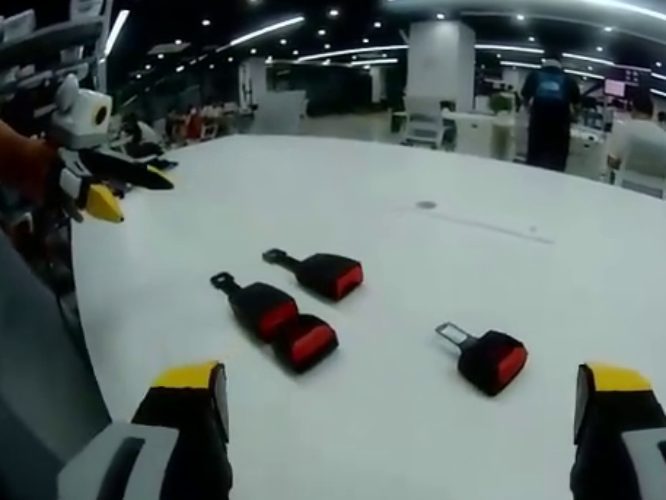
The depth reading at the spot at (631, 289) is 0.285 m.
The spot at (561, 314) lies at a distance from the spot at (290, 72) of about 6.221 m.
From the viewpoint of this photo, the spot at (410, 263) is 0.411 m away.
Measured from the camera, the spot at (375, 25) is 4.349 m away.
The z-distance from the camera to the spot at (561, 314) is 0.277 m.
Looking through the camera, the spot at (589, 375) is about 0.068 m away.
